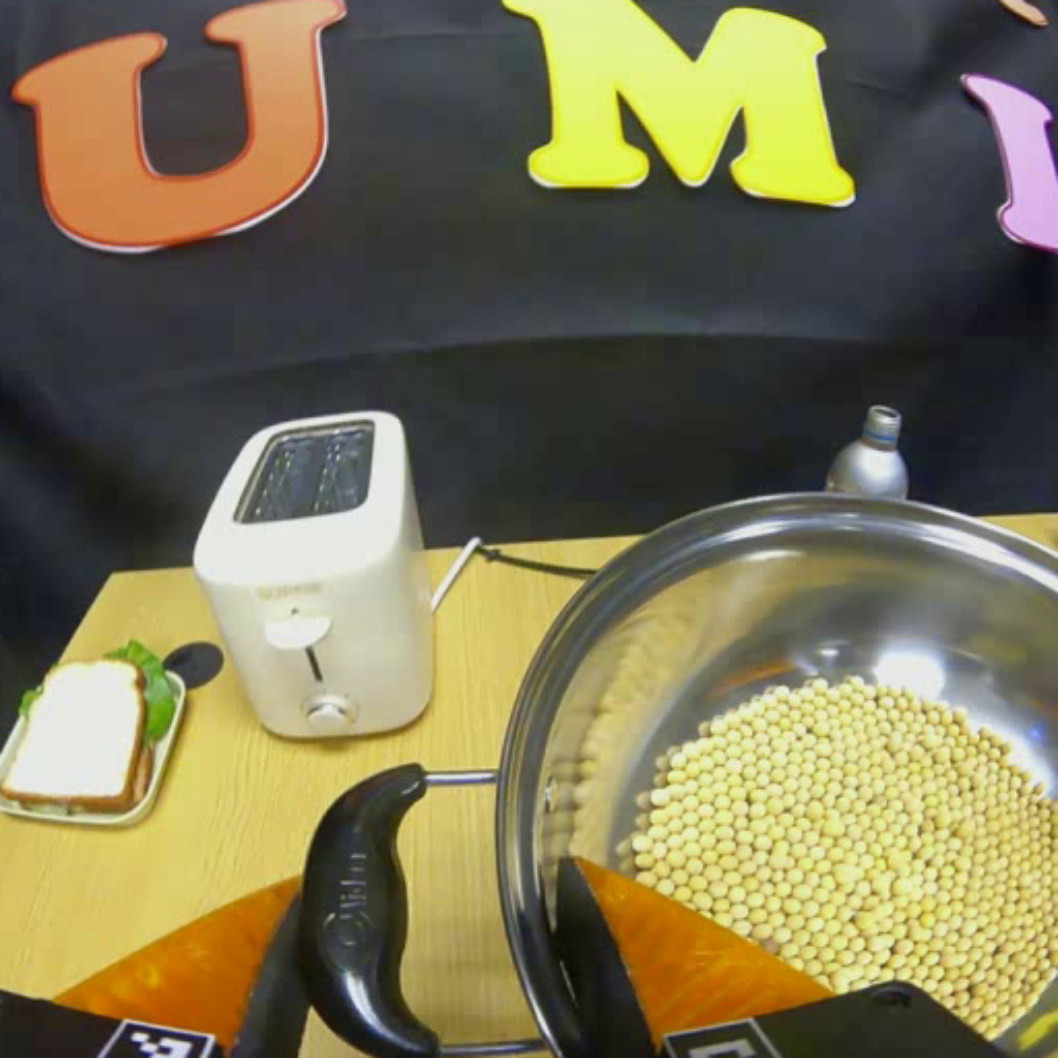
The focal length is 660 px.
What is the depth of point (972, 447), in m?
0.623
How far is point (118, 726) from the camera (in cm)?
38.4
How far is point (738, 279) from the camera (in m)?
0.561
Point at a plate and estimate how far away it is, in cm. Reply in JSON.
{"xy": [11, 796], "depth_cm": 34.1}
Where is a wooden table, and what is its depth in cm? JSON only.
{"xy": [135, 893], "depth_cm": 32.1}
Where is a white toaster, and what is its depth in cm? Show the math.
Location: (315, 575)
Edges: (205, 592), (419, 566)
Apparent size = √((419 − 205)² + (592 − 566)²) = 216 px
Real size ≈ 11.8 cm
Distance = focal length × real size ÷ apparent size = 660 × 11.8 ÷ 216 = 36.1 cm
